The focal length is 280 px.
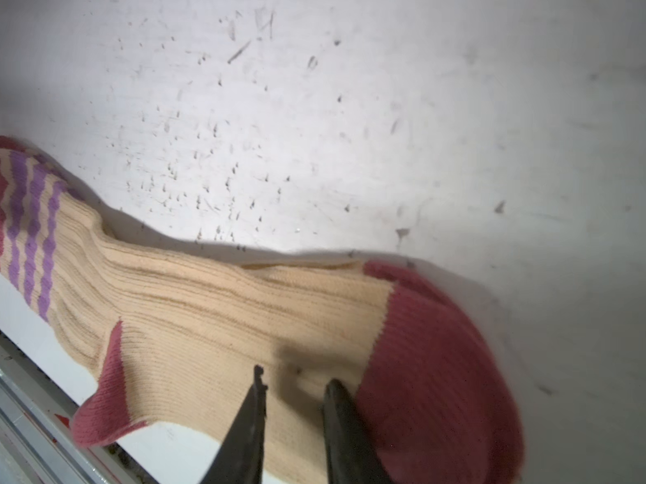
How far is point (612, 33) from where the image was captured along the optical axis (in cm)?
6.9

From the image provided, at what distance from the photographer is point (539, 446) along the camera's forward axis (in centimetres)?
8.3

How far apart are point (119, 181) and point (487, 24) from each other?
157 mm

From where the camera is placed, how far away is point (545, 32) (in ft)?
0.236

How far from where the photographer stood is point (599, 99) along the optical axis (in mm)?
70

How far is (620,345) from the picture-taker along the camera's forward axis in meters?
0.075

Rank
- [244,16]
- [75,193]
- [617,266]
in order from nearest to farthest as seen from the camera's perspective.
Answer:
[617,266]
[244,16]
[75,193]

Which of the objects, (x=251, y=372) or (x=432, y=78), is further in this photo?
(x=251, y=372)

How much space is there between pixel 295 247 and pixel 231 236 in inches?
1.13

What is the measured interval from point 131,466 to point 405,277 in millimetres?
210

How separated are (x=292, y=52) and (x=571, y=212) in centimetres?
9.1

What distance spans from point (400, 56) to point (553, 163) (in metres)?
0.048

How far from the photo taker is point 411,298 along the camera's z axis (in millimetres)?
78

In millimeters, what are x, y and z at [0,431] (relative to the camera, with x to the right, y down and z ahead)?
(-285, 157, 217)

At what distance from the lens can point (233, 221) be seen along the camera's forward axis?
10.8 cm

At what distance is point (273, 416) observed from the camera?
0.102 meters

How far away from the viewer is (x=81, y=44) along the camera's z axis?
0.129 metres

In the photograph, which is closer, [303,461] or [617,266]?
[617,266]

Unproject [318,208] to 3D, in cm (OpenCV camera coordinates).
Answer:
(-0.2, -1.1, 9.6)

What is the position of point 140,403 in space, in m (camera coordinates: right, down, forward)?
(-0.088, 0.073, 0.125)

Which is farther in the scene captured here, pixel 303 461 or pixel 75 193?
pixel 75 193

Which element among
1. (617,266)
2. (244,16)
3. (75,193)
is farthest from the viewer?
(75,193)

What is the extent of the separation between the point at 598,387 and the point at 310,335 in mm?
74
